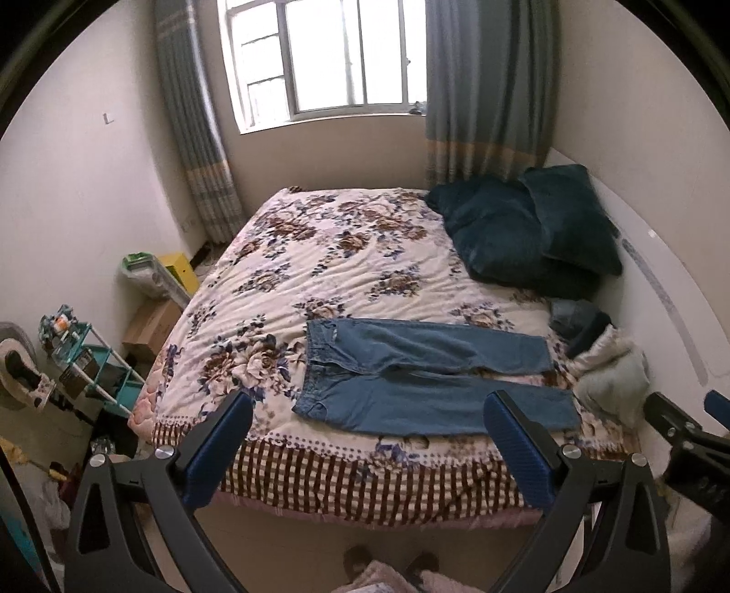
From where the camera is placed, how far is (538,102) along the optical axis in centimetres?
117.3

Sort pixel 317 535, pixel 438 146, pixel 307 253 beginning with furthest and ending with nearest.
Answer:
pixel 438 146 → pixel 307 253 → pixel 317 535

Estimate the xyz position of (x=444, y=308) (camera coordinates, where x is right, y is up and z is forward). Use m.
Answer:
(0.283, 0.002, 1.022)

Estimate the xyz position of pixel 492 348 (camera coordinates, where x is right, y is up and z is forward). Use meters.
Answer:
(0.419, -0.134, 0.874)

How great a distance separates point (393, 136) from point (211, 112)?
4.577 ft

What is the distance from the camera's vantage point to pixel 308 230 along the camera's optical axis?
1.439 meters

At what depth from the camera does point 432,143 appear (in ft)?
5.198

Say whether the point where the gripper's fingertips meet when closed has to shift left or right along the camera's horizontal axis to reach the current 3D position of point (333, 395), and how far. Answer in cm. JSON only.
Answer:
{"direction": "left", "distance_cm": 10.2}

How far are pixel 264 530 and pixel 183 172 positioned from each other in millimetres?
2561

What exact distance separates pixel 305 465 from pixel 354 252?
0.933 meters

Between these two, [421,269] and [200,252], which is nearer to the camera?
[421,269]

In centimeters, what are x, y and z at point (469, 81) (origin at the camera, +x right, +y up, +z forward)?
(62.7, 141.1, 122.7)

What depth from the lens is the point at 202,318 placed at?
40.95 inches

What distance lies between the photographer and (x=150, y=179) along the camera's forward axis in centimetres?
144.6

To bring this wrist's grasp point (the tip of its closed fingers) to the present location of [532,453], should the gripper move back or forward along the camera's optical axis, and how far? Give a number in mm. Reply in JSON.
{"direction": "back", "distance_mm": 48}

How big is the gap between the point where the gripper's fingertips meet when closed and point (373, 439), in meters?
0.646

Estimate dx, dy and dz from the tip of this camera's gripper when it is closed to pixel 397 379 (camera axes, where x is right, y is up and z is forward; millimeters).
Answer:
(87, -177, 681)

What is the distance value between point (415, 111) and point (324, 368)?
1.740 m

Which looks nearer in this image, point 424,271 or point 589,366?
point 589,366

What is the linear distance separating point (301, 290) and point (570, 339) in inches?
42.99

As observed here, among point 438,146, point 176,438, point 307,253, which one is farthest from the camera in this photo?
point 438,146

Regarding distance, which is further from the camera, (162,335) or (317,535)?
(162,335)

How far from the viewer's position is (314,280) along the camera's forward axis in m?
1.155

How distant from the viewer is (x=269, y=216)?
160.4 cm

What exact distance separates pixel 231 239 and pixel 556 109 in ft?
9.290

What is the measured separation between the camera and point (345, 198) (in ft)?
5.498

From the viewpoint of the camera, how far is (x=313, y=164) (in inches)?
73.86
